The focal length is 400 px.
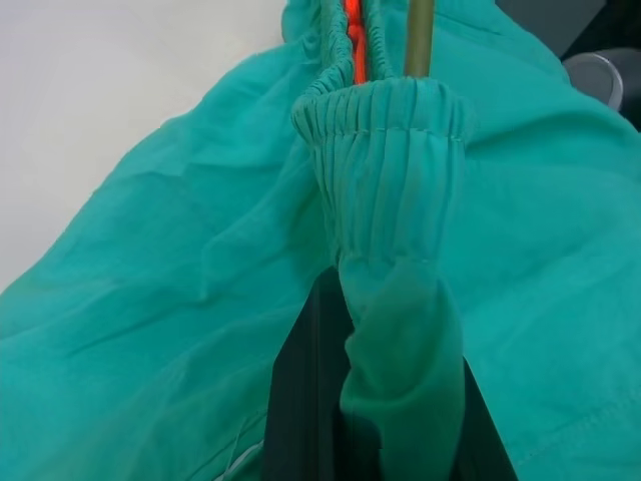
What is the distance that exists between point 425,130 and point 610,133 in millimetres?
110

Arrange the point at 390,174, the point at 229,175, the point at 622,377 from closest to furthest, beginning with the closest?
the point at 390,174, the point at 622,377, the point at 229,175

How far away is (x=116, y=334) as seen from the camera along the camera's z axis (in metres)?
0.123

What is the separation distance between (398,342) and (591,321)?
0.251 feet

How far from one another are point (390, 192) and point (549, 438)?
0.079 metres

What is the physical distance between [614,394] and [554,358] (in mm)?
16

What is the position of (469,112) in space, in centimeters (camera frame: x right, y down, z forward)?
(2.3, -2.0, 6.2)

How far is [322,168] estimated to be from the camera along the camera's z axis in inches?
2.85

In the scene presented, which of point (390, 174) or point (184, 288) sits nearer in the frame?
point (390, 174)

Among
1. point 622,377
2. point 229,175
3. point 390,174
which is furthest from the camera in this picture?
point 229,175

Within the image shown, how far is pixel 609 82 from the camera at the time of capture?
308 mm

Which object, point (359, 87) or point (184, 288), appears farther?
point (184, 288)

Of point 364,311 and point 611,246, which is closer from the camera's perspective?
point 364,311

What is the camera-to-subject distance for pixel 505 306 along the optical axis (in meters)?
0.107

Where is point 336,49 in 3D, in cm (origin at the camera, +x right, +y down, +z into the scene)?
(0.4, -5.0, 10.1)

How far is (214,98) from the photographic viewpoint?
0.151 metres

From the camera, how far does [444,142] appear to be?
0.061 m

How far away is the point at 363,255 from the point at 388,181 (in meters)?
0.012

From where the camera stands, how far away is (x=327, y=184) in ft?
0.233

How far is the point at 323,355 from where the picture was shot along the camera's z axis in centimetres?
6.3

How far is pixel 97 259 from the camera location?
5.30 inches

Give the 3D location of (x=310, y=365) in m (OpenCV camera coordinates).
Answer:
(-0.002, 0.019, 0.062)

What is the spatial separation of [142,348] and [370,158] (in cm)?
9.6
